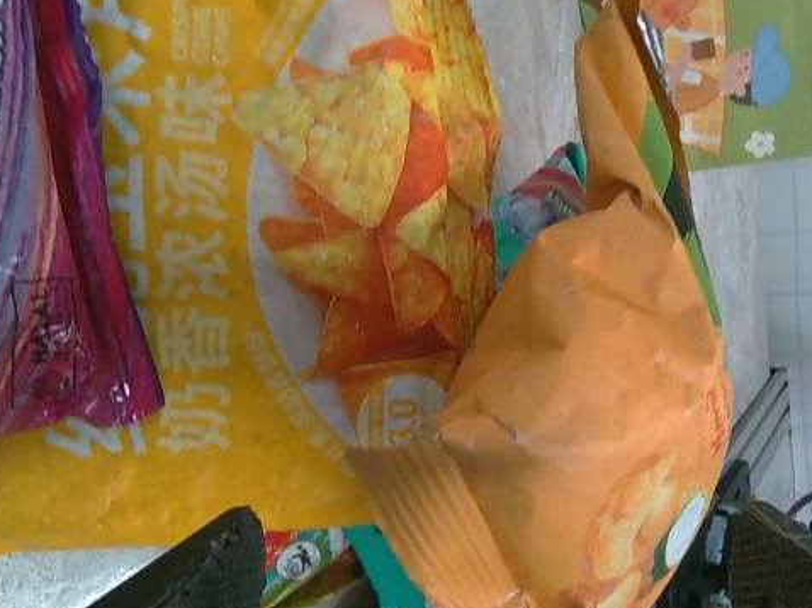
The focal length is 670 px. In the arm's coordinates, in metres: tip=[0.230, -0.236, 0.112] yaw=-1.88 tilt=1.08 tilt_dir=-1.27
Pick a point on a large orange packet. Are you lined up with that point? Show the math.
Large orange packet: at (549, 506)
Spot straight below the gripper: (389, 519)
Gap right in the image ≈ 0.022 m
Gap up in the image ≈ 0.000 m
Image right, in the arm's axes = (cos(yaw), sin(yaw)) = (cos(-1.88), sin(-1.88)) = (-0.304, -0.953)
Image up, in the arm's axes = (-sin(yaw), cos(yaw)) = (0.953, -0.304)
Move = gap right × image right + gap up × image up = 0.022 × (-0.304, -0.953) + 0.000 × (0.953, -0.304) = (-0.007, -0.021) m
Goal = tip + move = (0.230, -0.236) + (-0.007, -0.021) = (0.223, -0.257) m
Length of the move = √((-0.007)² + (-0.021)²) = 0.022 m
Lined up (within 0.02 m)? 0.022 ≥ 0.02, so no
